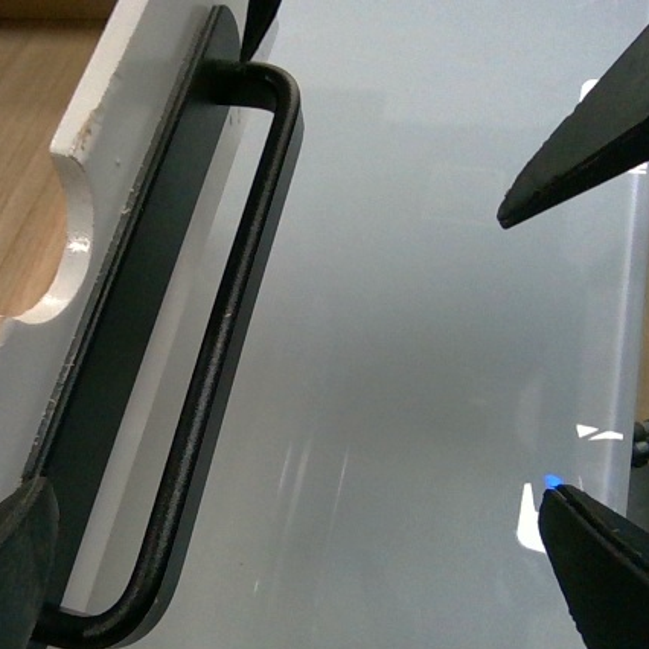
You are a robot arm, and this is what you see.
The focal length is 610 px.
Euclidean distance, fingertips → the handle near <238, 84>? 13.1 centimetres
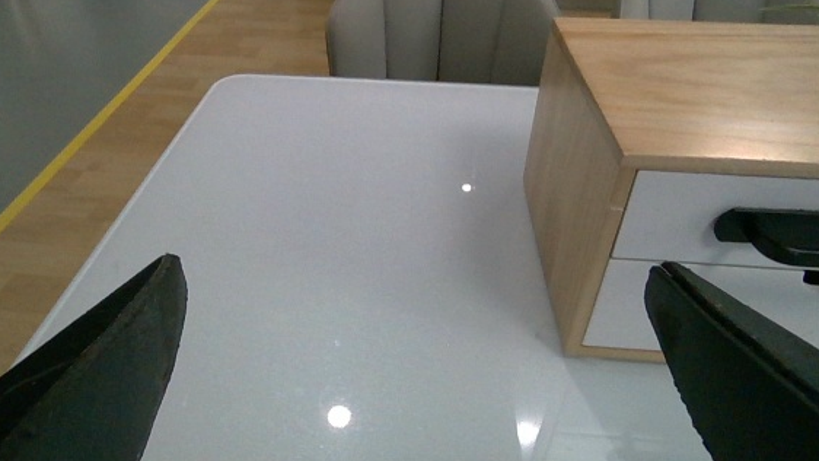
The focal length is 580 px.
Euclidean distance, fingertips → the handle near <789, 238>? 38.1 centimetres
